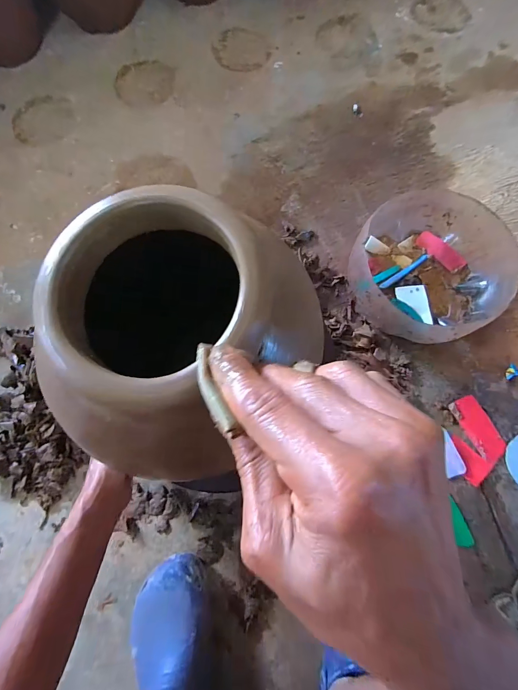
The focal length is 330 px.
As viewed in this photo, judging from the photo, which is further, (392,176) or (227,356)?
(392,176)

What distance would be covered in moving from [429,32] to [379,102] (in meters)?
0.25

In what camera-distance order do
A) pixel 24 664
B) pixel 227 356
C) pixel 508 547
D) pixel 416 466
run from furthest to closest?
pixel 508 547
pixel 24 664
pixel 227 356
pixel 416 466

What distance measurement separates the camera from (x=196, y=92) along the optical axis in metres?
0.73

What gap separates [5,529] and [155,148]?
2.497ft

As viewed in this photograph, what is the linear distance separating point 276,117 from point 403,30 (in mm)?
402

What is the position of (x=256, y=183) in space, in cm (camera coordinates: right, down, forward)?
(-0.4, -34.3, 66.6)

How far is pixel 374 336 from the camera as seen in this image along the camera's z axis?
583 mm

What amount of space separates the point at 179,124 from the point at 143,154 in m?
0.11

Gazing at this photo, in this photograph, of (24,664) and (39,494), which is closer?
(24,664)

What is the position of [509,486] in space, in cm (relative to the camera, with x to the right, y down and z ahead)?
(39.9, 22.0, 54.1)

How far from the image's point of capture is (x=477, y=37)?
733mm

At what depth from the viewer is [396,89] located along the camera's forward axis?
709mm

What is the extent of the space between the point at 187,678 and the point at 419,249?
730 millimetres

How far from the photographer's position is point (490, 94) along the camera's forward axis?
69.4 centimetres

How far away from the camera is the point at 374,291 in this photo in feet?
1.59

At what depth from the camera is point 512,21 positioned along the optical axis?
0.75 m

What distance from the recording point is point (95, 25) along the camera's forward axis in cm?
75.9

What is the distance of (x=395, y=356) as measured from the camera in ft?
1.92

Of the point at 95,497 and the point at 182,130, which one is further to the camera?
the point at 182,130

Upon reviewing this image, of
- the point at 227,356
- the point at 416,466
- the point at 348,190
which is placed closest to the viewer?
the point at 416,466

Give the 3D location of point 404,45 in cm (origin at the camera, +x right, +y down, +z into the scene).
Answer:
(35.1, -72.2, 74.4)

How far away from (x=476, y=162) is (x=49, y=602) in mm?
980
